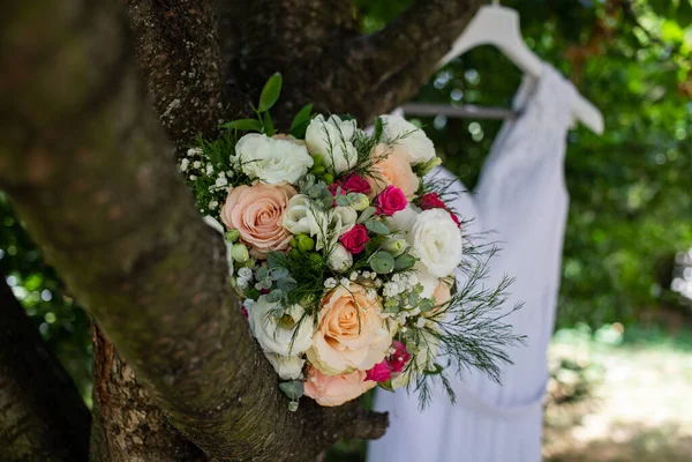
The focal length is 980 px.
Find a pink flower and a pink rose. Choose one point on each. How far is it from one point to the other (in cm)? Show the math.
Pink flower: pixel (336, 387), depth ≈ 81.4 cm
Pink rose: pixel (350, 332), depth ≈ 76.5 cm
Difference in the image plane ≈ 5.2 cm
Depth difference = 81.4 - 76.5 = 4.9 cm
Straight-line distance = sqrt(difference in the image plane^2 + depth difference^2) = sqrt(5.2^2 + 4.9^2) = 7.1 cm
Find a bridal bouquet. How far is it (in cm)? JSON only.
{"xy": [346, 253], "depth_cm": 77.4}
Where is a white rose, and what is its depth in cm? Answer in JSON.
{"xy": [272, 158], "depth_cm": 78.1}
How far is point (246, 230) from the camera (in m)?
0.77
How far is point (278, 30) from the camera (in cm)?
104.4
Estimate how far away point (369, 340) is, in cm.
77.5
